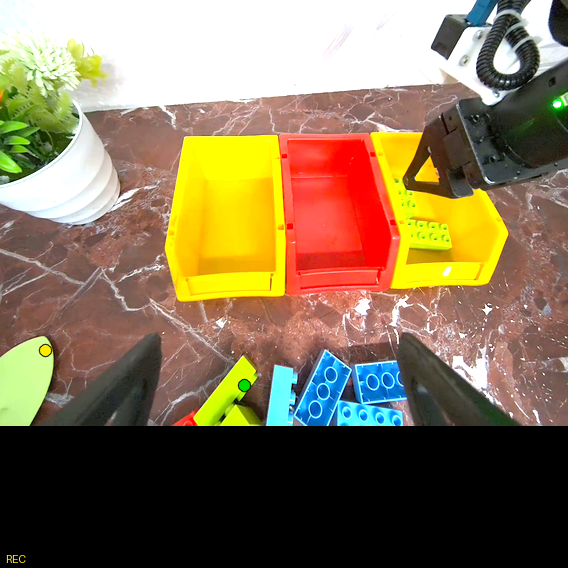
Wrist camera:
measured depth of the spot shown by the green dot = 0.23 meters
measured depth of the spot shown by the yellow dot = 0.25 meters
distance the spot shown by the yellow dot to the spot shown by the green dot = 0.22 meters
